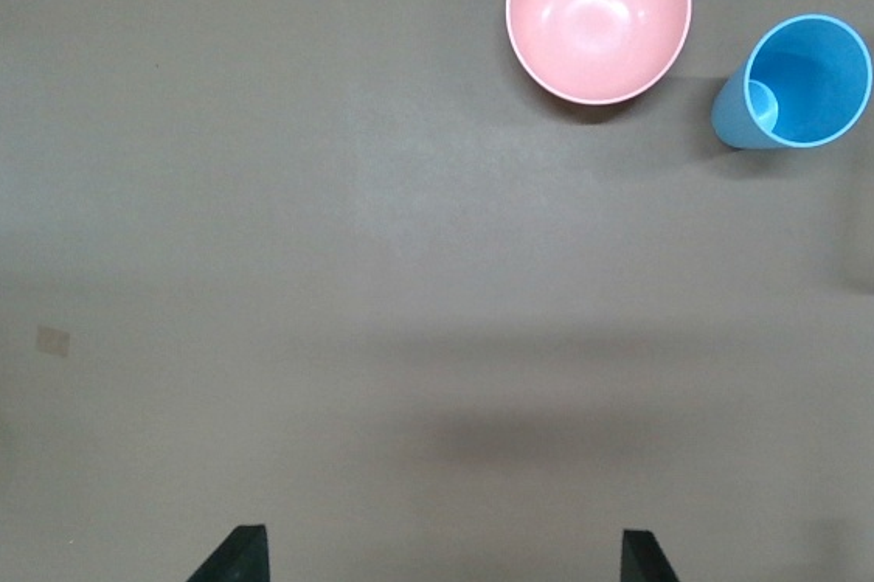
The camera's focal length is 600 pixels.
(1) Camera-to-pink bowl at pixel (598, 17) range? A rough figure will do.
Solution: 474 mm
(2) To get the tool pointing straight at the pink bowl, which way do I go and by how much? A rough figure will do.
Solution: 100 mm to the right, 265 mm up
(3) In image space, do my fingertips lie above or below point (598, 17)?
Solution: below
